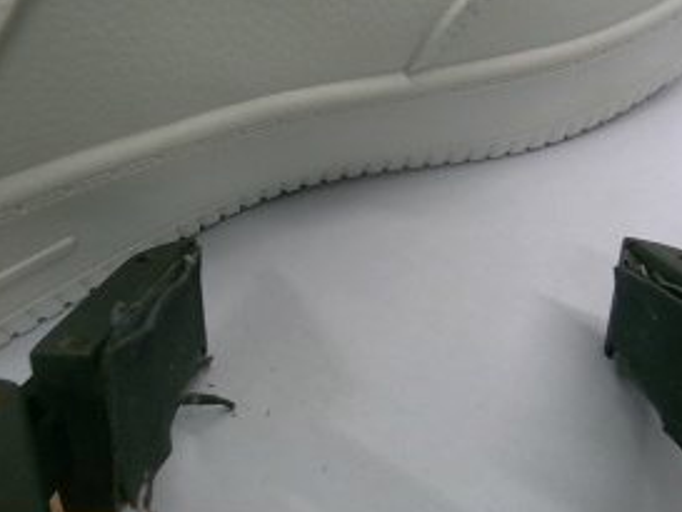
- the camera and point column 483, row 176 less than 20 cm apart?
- yes
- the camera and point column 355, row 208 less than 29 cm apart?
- yes
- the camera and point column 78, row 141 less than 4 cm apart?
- no
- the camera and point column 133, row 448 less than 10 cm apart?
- yes
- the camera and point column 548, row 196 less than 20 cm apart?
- yes
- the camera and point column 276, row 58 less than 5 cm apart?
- no
